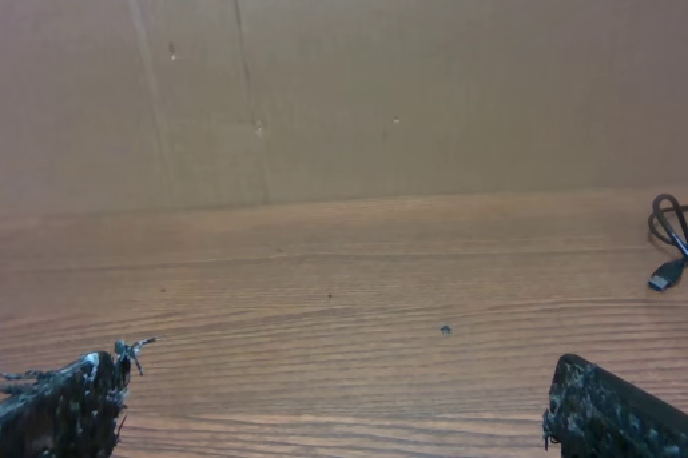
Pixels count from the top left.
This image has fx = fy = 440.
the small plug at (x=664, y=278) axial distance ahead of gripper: 0.269 m
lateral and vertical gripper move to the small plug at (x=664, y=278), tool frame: 0.297 m to the right, 0.148 m down
